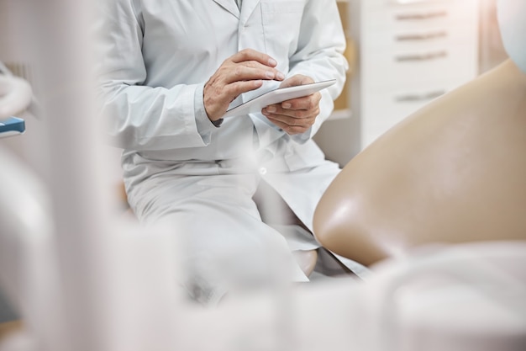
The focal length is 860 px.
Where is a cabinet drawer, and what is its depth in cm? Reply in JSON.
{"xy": [419, 66], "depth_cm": 286.6}
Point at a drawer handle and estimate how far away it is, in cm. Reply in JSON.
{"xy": [419, 97], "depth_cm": 282.5}
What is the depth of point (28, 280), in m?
1.522
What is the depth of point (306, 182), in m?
2.652
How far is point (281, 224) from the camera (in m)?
2.556
